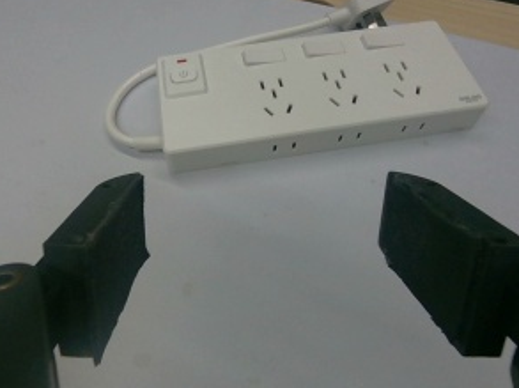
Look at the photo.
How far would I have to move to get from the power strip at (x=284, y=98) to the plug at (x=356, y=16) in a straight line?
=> 0.104m.
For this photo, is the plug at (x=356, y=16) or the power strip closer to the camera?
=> The power strip.
